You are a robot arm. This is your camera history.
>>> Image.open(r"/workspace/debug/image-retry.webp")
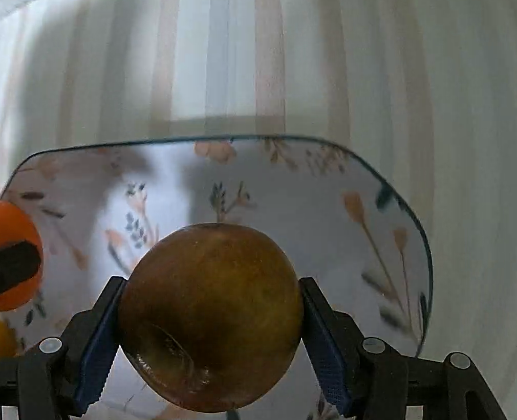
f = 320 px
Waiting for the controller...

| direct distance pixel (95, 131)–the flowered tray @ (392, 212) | 17.8 centimeters |
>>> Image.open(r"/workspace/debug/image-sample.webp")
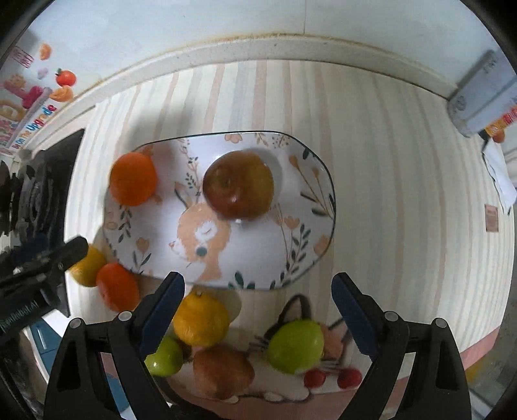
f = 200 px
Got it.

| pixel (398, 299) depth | 18.4 centimeters |
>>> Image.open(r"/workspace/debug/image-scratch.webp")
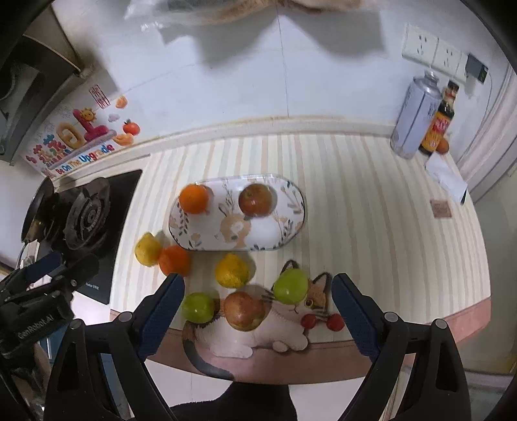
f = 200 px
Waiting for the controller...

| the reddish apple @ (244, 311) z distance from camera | 27.3 centimeters |
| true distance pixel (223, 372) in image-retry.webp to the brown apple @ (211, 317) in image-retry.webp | 1.9 centimeters |
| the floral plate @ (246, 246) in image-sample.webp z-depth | 20.3 centimeters |
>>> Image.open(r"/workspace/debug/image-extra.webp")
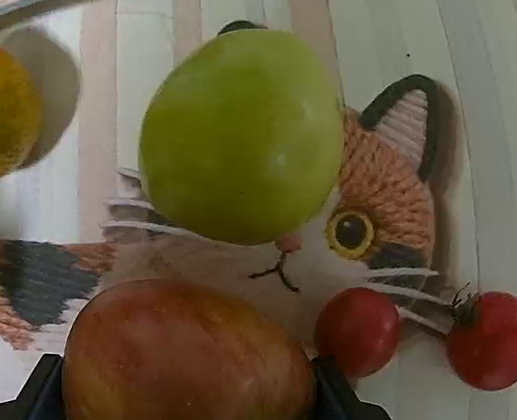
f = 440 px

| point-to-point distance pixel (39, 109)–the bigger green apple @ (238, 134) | 8.4 centimeters |
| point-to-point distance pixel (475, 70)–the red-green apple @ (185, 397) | 14.7 centimeters |
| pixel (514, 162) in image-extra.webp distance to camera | 14.0 centimeters |
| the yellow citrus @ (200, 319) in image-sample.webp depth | 16.1 centimeters |
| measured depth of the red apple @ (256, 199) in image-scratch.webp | 34.8 centimeters |
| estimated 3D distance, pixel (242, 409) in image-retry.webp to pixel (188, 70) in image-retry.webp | 19.6 centimeters |
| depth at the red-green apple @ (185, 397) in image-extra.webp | 7.7 centimeters |
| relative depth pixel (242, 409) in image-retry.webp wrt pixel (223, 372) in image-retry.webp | 6.8 centimeters |
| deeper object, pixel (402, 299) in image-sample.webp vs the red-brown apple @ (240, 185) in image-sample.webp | Pixel (402, 299) in image-sample.webp |
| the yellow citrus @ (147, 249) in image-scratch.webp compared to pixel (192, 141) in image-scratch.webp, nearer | The yellow citrus @ (147, 249) in image-scratch.webp |
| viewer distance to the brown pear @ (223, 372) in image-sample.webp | 14.8 centimeters |
